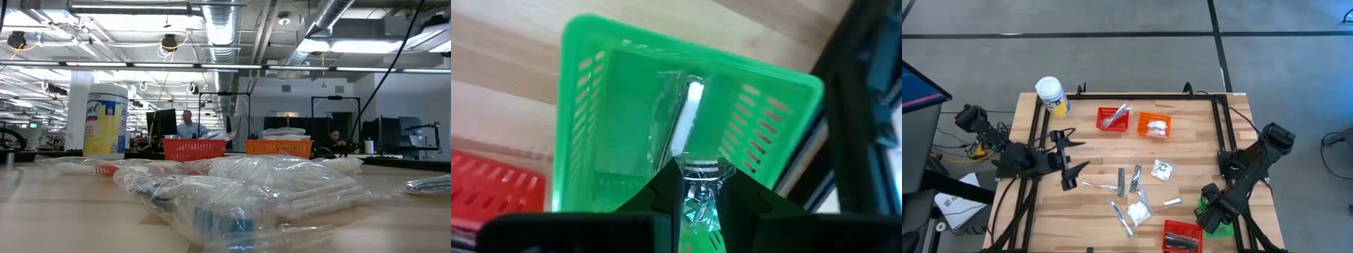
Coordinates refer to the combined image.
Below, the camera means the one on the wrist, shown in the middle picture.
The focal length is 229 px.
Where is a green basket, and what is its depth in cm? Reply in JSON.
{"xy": [606, 105], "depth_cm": 13.7}
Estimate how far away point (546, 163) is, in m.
0.152
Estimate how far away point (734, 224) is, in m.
0.074
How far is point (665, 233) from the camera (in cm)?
5.2
